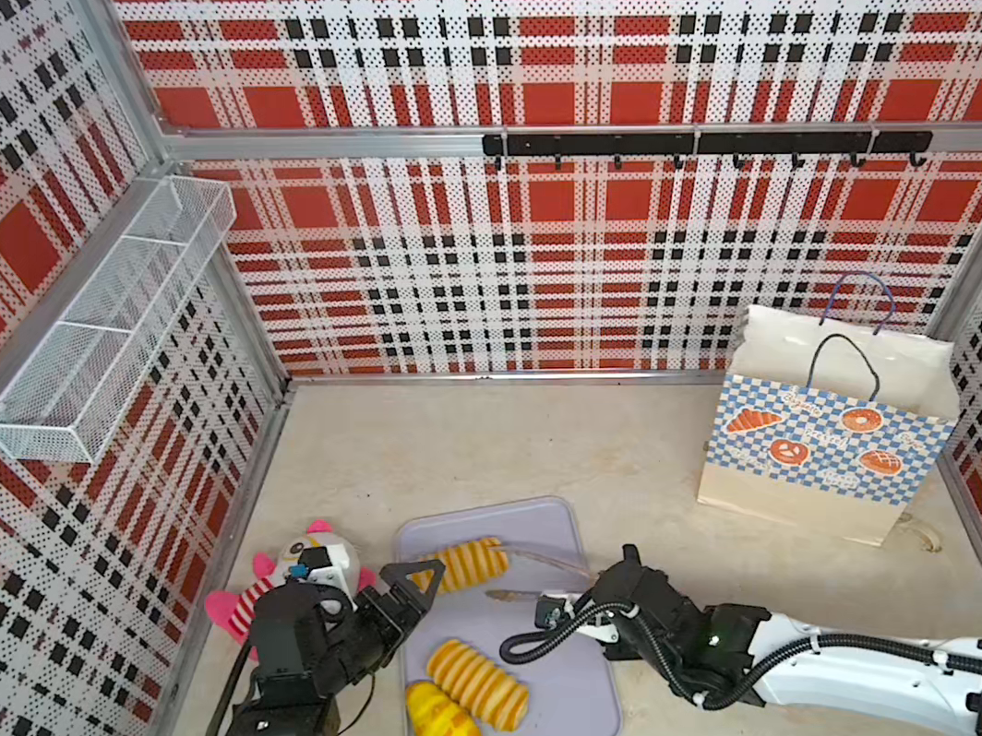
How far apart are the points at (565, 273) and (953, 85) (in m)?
0.59
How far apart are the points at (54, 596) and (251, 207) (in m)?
0.59
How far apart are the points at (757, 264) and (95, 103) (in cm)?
93.4
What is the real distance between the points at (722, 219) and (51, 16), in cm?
86.7
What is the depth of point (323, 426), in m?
1.19
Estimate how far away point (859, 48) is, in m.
0.84
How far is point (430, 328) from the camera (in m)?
1.21
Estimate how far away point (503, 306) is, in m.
1.18
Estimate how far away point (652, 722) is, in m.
0.85
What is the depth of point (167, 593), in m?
0.95
